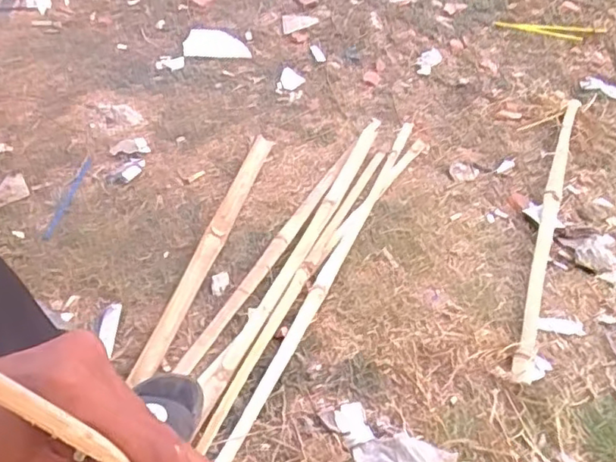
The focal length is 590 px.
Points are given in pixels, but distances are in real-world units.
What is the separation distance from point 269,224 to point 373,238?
0.183 metres

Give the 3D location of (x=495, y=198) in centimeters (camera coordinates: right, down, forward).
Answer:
(36.1, -6.3, 113.1)

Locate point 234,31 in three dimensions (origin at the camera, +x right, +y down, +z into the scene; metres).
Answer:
(-0.192, -0.521, 1.536)

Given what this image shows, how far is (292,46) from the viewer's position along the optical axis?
1493mm

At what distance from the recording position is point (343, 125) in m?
1.272

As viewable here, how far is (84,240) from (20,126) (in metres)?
0.420

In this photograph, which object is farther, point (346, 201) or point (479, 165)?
point (479, 165)

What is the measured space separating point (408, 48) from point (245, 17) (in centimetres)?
44.0

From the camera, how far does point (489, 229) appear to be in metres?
1.069

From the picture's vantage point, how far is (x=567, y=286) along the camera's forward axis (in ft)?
3.199

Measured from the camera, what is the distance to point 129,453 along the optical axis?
8.50 inches

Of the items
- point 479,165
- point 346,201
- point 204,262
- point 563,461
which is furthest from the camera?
point 479,165

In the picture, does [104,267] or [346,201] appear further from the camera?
[346,201]

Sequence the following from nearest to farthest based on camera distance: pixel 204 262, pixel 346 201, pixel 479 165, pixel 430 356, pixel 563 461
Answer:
pixel 563 461, pixel 430 356, pixel 204 262, pixel 346 201, pixel 479 165

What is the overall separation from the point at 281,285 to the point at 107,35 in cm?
103.3

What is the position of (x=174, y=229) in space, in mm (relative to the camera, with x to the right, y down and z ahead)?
(-236, -3, 1042)

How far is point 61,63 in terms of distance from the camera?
4.855ft

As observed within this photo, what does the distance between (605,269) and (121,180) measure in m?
0.893

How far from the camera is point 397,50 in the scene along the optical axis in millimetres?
1488

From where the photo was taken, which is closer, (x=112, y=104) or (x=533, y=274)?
(x=533, y=274)

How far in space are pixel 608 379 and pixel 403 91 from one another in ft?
2.578

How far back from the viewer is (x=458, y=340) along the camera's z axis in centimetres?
87.5

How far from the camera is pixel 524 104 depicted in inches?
52.59
